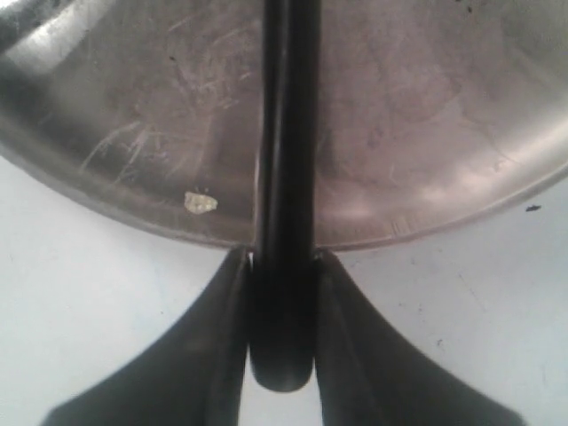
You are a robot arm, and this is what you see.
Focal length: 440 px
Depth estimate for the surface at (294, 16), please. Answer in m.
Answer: 0.115 metres
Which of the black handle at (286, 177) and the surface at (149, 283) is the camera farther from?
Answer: the surface at (149, 283)
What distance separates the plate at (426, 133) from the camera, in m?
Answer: 0.133 metres
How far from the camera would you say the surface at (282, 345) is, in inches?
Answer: 4.5 inches
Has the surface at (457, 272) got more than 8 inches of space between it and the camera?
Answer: no
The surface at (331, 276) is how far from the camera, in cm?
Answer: 10.5 centimetres
